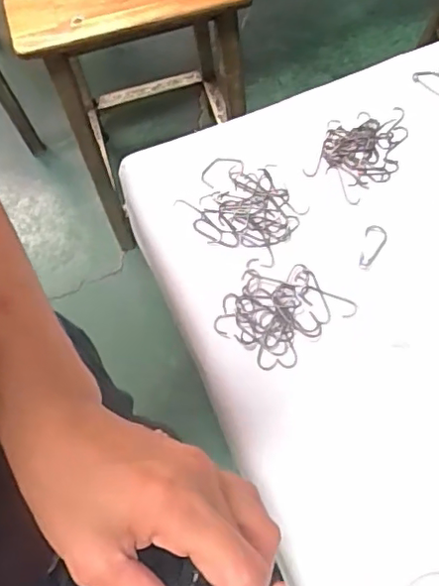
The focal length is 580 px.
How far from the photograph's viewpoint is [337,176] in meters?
0.457

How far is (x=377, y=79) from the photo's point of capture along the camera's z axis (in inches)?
18.91

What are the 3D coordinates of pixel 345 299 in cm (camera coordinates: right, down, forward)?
(9.4, 0.5, 43.0)

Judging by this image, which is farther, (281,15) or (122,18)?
(281,15)

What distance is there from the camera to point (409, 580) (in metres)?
0.374

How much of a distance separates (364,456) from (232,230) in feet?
0.621

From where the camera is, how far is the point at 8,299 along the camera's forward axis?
0.268 metres

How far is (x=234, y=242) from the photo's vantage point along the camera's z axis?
44.4cm

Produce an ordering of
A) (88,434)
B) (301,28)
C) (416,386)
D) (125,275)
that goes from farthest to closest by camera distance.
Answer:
1. (301,28)
2. (125,275)
3. (416,386)
4. (88,434)

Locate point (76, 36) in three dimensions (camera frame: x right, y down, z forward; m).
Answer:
(-0.177, -0.320, 0.722)

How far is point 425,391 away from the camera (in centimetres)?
40.9

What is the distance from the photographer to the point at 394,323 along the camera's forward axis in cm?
42.2

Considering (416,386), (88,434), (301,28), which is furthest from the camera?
(301,28)

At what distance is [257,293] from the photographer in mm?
431

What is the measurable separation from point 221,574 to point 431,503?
0.226 metres

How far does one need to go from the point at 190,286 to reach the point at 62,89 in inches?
19.03

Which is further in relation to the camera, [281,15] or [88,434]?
[281,15]

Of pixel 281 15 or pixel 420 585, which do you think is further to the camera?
pixel 281 15

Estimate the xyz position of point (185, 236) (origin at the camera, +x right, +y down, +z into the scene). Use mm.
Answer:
(-26, -44, 447)

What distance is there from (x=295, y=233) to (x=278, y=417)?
140 millimetres

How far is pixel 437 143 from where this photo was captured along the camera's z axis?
469 millimetres

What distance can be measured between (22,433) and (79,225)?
1.087 metres

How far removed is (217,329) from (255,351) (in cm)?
3.1
